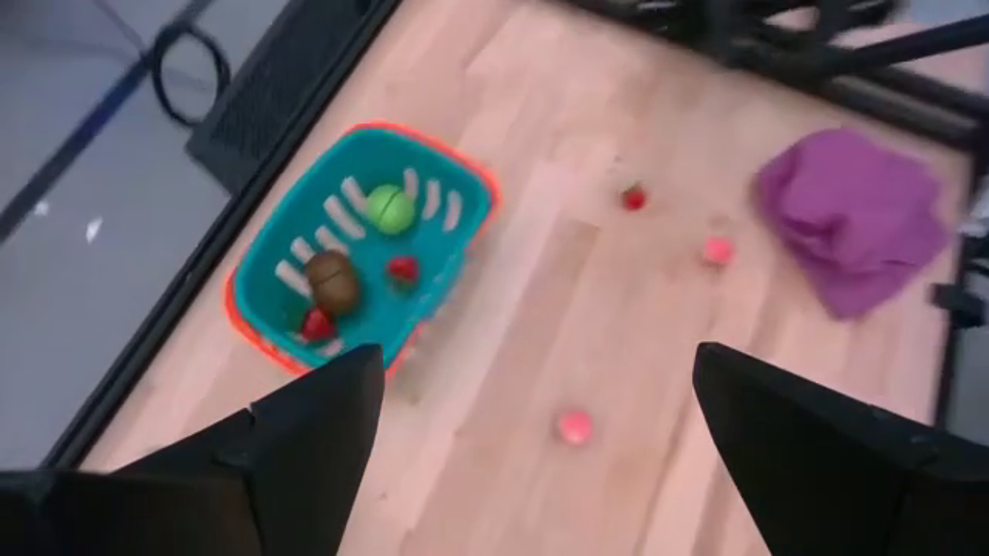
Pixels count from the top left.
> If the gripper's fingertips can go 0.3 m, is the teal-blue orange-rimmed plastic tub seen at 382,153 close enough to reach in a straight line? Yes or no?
No.
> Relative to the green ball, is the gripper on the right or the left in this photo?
Right.
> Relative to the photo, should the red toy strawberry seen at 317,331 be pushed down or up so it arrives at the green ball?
Up.
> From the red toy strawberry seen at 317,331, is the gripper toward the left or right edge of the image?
Right.
